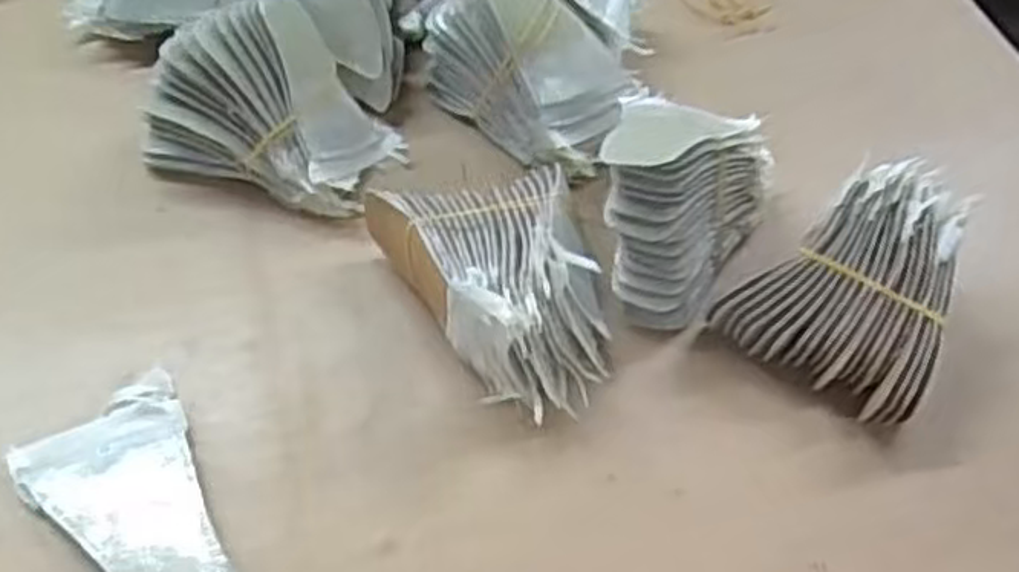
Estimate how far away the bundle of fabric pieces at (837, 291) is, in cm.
46.5
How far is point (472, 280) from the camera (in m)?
0.429
